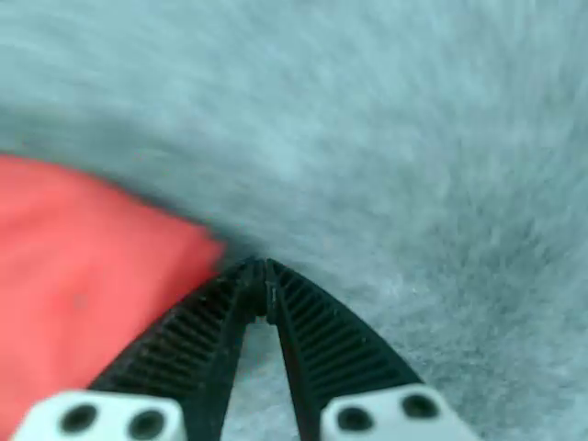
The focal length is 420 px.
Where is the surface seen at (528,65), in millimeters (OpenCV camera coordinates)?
(63, -39, 109)

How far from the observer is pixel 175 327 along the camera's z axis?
99 millimetres

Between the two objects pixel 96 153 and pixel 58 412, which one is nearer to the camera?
pixel 58 412

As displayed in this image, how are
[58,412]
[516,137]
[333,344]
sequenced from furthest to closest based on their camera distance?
[516,137], [333,344], [58,412]

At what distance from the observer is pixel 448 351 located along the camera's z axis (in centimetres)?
14.4

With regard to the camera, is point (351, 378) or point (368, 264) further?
point (368, 264)

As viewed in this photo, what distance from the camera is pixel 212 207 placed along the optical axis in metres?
0.125

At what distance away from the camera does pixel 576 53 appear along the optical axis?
0.108 m

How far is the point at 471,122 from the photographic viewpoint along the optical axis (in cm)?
11.5

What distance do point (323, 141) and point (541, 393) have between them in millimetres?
123

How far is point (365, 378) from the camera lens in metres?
0.085

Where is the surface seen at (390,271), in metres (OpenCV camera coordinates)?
(0.032, 0.018, 0.132)

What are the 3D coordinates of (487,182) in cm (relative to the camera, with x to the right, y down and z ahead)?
(5.7, -1.0, 12.1)

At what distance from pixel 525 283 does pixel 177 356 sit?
0.109 meters

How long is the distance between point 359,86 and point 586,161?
0.225ft

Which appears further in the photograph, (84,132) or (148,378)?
(84,132)

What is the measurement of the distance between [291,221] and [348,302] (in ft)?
0.112

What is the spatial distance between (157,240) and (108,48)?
0.051 m

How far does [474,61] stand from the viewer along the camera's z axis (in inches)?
4.29

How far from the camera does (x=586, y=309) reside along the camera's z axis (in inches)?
5.40

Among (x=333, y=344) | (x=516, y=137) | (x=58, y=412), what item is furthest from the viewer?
(x=516, y=137)

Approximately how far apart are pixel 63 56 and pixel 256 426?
0.138 meters

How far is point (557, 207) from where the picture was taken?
0.124m
